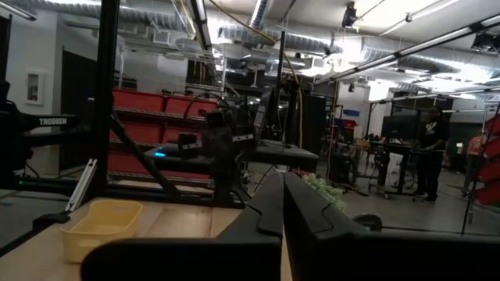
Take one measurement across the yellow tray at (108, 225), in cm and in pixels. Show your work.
Actual span ≈ 15.9 cm
Opposite edges: (63, 243), (141, 204)
Span in pixels = √((141 − 63)² + (243 − 204)²) = 87 px
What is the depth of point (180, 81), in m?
4.56
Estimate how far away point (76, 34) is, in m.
3.78
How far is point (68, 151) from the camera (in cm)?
326.3
